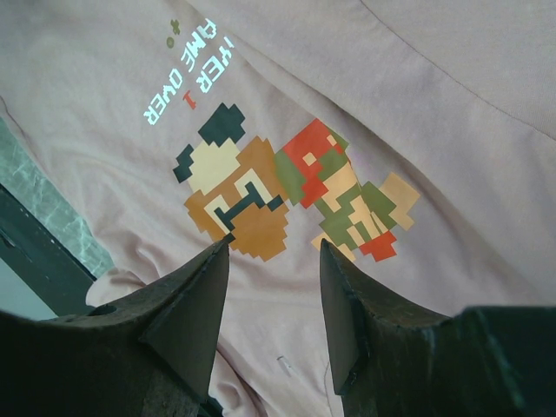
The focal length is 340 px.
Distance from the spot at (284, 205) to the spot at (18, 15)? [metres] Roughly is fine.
0.32 meters.
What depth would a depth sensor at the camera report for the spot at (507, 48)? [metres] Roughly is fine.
0.17 meters.
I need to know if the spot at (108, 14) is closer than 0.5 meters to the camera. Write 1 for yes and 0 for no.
1
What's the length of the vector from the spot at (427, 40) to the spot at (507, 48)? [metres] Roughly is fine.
0.04 meters.
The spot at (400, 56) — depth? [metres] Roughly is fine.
0.19 meters.
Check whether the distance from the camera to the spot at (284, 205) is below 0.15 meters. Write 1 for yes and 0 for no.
0
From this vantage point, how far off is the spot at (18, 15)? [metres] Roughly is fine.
0.32 meters.
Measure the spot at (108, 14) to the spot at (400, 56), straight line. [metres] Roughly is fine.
0.23 meters.
